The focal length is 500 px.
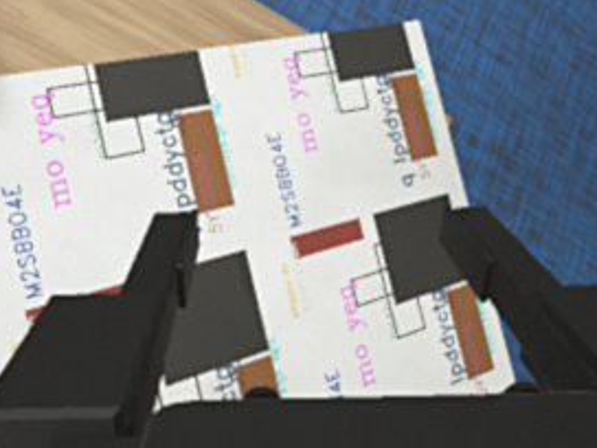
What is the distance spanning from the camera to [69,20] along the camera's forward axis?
210 millimetres

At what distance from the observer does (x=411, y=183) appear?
27.2 cm

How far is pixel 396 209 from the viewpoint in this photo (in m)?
0.27

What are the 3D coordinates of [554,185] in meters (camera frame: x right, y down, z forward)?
(0.154, -0.025, 0.309)

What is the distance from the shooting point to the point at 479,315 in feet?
0.94

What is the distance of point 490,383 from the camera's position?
0.29 metres

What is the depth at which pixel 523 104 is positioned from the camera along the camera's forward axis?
0.993 feet

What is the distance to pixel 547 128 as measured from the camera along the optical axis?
1.013 ft

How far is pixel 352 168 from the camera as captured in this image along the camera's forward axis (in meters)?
0.26

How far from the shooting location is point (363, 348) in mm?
259
